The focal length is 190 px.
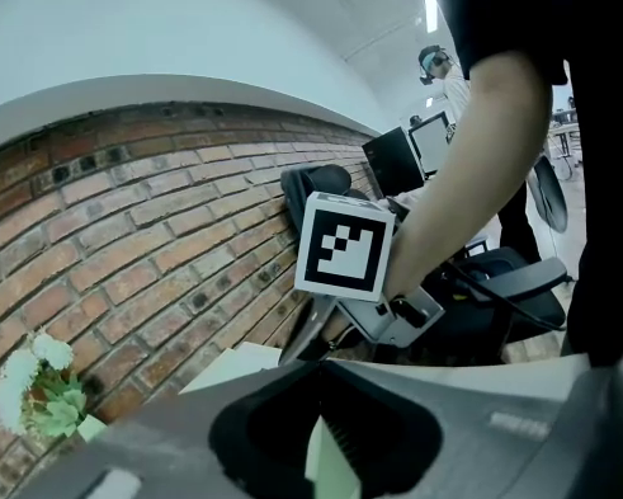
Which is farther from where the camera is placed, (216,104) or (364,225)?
(216,104)

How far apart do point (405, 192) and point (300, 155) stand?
98.8 centimetres

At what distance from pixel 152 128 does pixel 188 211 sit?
26.3cm

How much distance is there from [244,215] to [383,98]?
170.82 inches

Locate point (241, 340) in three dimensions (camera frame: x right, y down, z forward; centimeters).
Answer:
(-18.2, 23.5, 44.9)

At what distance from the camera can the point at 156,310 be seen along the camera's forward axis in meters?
0.33

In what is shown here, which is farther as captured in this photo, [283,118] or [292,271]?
[283,118]

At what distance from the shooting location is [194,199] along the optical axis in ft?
1.49

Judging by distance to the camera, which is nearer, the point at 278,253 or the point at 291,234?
the point at 278,253

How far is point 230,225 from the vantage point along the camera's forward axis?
516 mm

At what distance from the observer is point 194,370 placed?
34.3cm

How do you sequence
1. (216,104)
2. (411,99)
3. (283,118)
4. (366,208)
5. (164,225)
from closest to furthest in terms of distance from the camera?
(366,208)
(164,225)
(216,104)
(283,118)
(411,99)

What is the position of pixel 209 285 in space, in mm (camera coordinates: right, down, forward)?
(-248, 84, 432)

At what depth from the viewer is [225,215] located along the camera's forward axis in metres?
0.51

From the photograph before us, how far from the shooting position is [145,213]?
35.4 cm

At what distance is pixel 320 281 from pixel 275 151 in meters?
0.77

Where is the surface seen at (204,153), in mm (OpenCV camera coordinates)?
(-314, -291, 503)

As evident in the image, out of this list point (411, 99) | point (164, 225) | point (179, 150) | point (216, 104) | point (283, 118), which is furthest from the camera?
point (411, 99)

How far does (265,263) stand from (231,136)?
45.4 cm

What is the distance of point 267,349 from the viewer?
0.36 m

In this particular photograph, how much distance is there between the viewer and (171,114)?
43.5cm

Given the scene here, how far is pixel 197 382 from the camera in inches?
9.72

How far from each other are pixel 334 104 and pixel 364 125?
0.67 m
